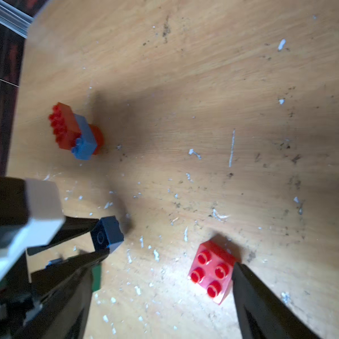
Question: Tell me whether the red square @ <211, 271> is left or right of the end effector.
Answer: right

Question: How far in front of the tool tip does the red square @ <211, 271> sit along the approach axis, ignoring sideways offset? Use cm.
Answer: 3.9

